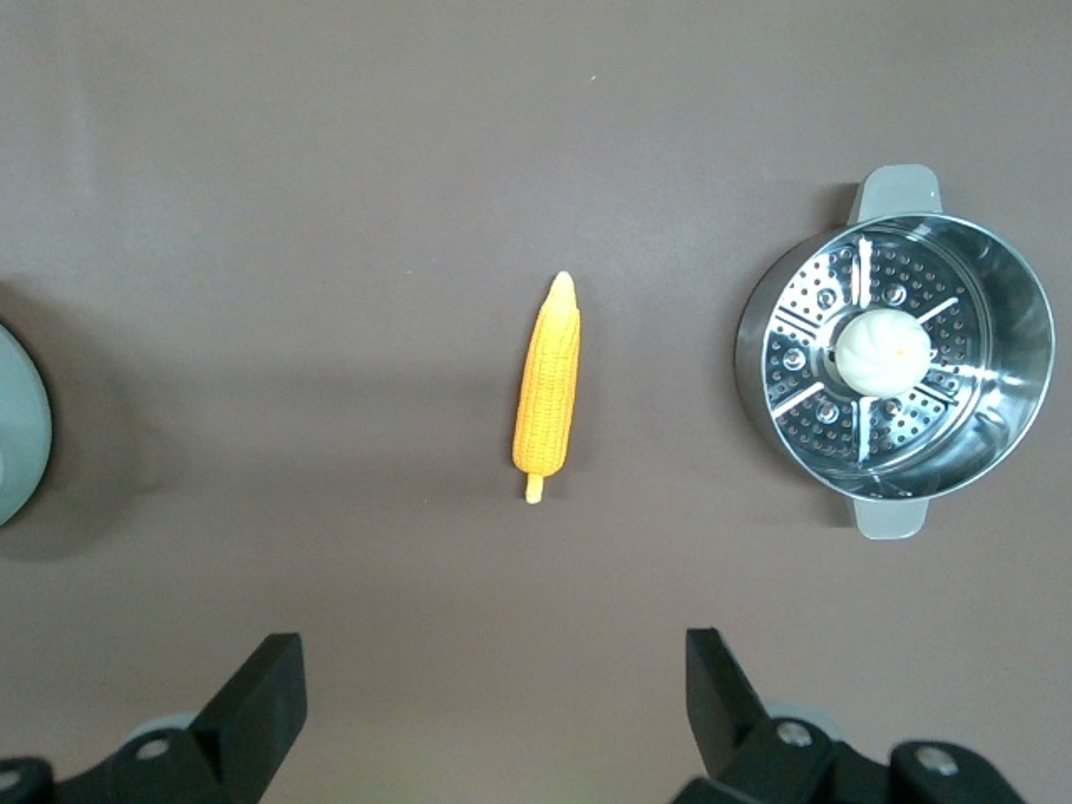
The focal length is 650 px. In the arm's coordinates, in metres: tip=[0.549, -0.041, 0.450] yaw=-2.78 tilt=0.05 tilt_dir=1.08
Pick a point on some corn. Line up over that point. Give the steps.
Corn: pixel (548, 384)
Going straight down, the gripper lands at: (539, 404)
Offset right in the image: about 0.008 m
Offset up in the image: about 0.018 m
Image right, in the arm's axes = (cos(yaw), sin(yaw)) = (cos(-2.78), sin(-2.78)) = (-0.935, -0.354)
Image up, in the arm's axes = (-sin(yaw), cos(yaw)) = (0.354, -0.935)
Move = offset right * image right + offset up * image up = 0.008 * (-0.935, -0.354) + 0.018 * (0.354, -0.935) = (-0.001, -0.020) m
Target = tip + move = (0.549, -0.041) + (-0.001, -0.020) = (0.548, -0.061) m
Length of the move = sqrt((-0.001)^2 + (-0.020)^2) = 0.02002 m
Already lined up (within 0.02 m)? 0.02002 >= 0.02, so no
